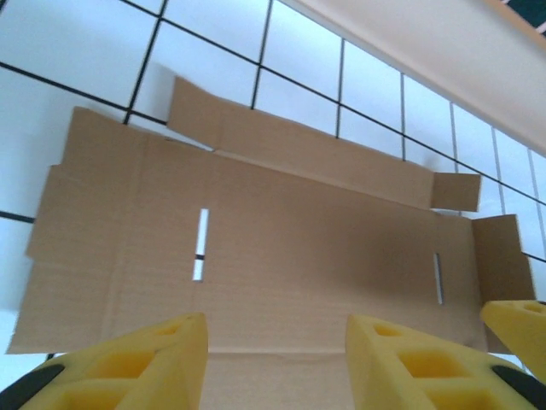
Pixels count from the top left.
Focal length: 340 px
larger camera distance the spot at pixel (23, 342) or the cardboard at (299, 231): the cardboard at (299, 231)
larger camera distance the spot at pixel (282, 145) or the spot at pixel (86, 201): the spot at pixel (282, 145)
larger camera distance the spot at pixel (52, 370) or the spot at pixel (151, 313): the spot at pixel (151, 313)
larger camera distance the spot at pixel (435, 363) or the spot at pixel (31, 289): the spot at pixel (31, 289)
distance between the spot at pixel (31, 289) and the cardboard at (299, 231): 0.203 m
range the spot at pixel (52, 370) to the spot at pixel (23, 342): 0.177 m
